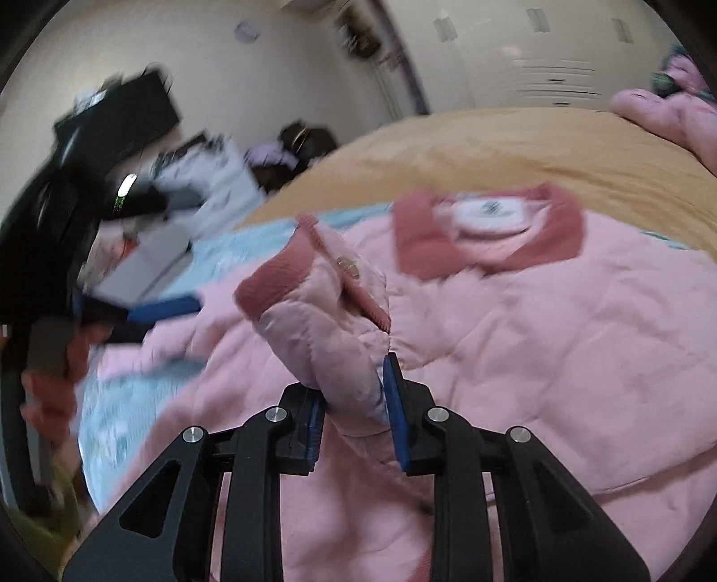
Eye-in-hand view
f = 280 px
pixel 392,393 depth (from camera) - 8.9 centimeters
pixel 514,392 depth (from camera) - 16.1 centimeters
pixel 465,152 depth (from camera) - 59.1 centimeters
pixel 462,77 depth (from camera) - 159.8 centimeters
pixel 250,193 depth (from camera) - 146.1 centimeters
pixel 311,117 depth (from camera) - 219.6 centimeters
